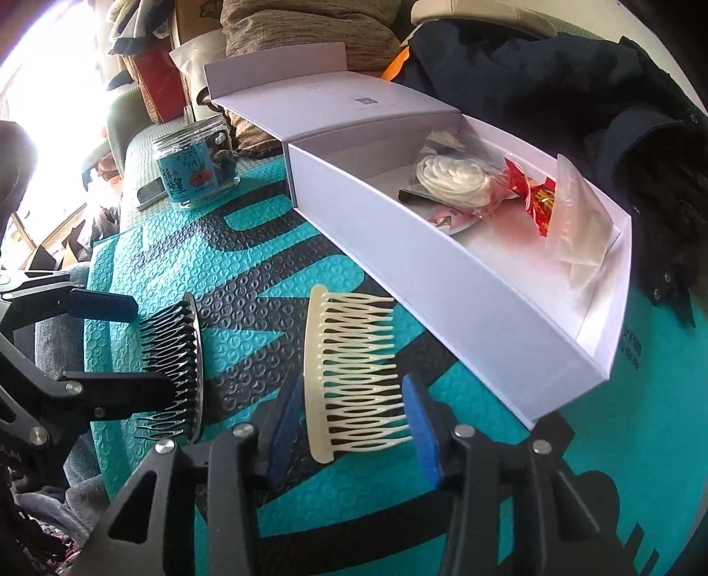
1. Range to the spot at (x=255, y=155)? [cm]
29.4 cm from the camera.
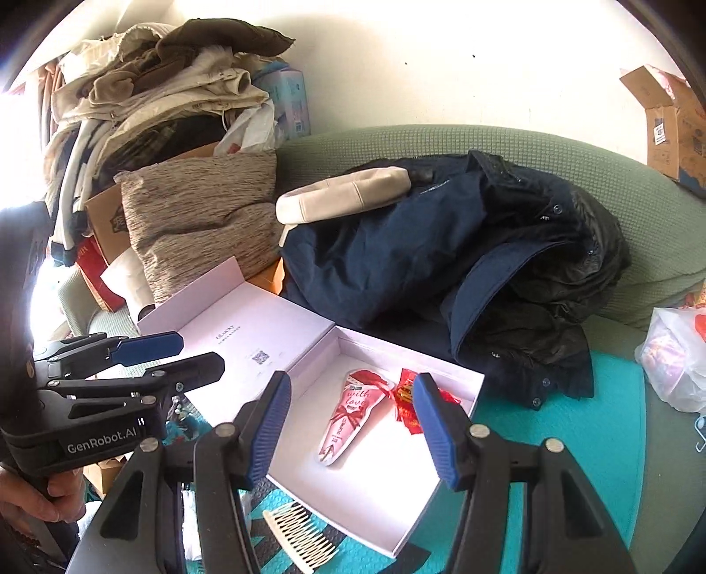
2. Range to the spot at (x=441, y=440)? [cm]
7.9 cm from the camera.
